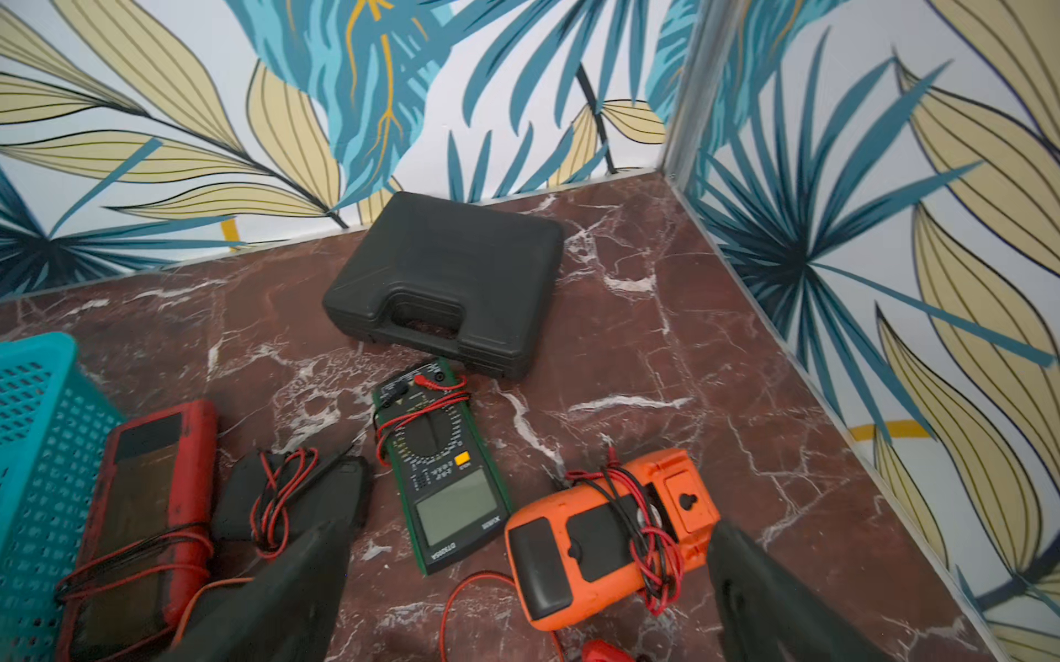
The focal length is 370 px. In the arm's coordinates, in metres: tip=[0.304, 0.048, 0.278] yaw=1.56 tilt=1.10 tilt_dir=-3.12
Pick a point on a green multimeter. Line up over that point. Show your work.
Green multimeter: pixel (454, 497)
Spot straight below the gripper: (535, 592)
Gap right in the image ≈ -0.071 m
Gap up in the image ≈ 0.064 m
Image right, in the arm's axes = (cos(yaw), sin(yaw)) = (cos(1.56), sin(1.56)) = (0.011, 1.000)
Image up, in the arm's axes = (-sin(yaw), cos(yaw)) = (-1.000, 0.011)
Move = gap right · image right + gap up · image up = -0.071 · (0.011, 1.000) + 0.064 · (-1.000, 0.011) = (-0.065, -0.070) m
Goal = tip + move = (0.304, 0.048) + (-0.065, -0.070) = (0.239, -0.022) m
Distance to move = √((-0.065)² + (-0.070)²) = 0.096 m
Lined up already (within 0.02 m)? 0.096 ≥ 0.02, so no
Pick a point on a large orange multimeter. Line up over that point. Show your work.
Large orange multimeter: pixel (576, 571)
Spot straight below the gripper: (535, 592)
Gap right in the image ≈ 0.029 m
Gap up in the image ≈ 0.012 m
Image right, in the arm's axes = (cos(yaw), sin(yaw)) = (cos(1.56), sin(1.56)) = (0.011, 1.000)
Image up, in the arm's axes = (-sin(yaw), cos(yaw)) = (-1.000, 0.011)
Move = gap right · image right + gap up · image up = 0.029 · (0.011, 1.000) + 0.012 · (-1.000, 0.011) = (-0.012, 0.029) m
Goal = tip + move = (0.304, 0.048) + (-0.012, 0.029) = (0.292, 0.077) m
Distance to move = √((-0.012)² + 0.029²) = 0.031 m
Lined up already (within 0.02 m)? 0.031 ≥ 0.02, so no
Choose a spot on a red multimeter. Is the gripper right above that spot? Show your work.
Red multimeter: pixel (156, 470)
Spot straight below the gripper: (535, 592)
Gap right in the image ≈ -0.340 m
Gap up in the image ≈ 0.081 m
Image right, in the arm's axes = (cos(yaw), sin(yaw)) = (cos(1.56), sin(1.56)) = (0.011, 1.000)
Image up, in the arm's axes = (-sin(yaw), cos(yaw)) = (-1.000, 0.011)
Move = gap right · image right + gap up · image up = -0.340 · (0.011, 1.000) + 0.081 · (-1.000, 0.011) = (-0.085, -0.339) m
Goal = tip + move = (0.304, 0.048) + (-0.085, -0.339) = (0.219, -0.291) m
Distance to move = √((-0.085)² + (-0.339)²) = 0.349 m
Lined up (within 0.02 m)? 0.349 ≥ 0.02, so no
